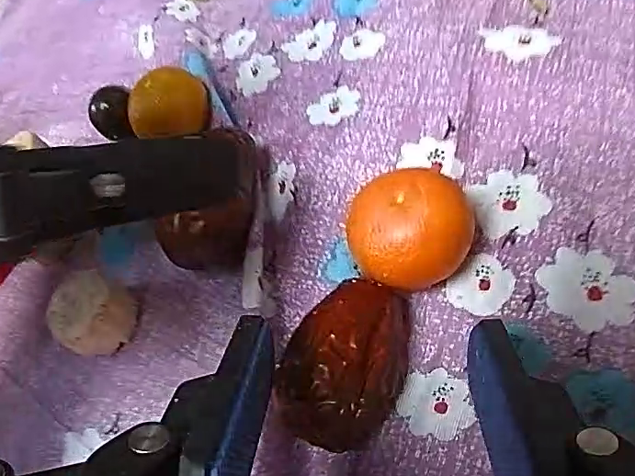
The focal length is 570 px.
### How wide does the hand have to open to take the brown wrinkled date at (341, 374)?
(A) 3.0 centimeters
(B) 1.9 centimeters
A

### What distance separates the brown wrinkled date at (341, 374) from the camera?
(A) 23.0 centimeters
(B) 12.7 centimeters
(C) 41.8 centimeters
B

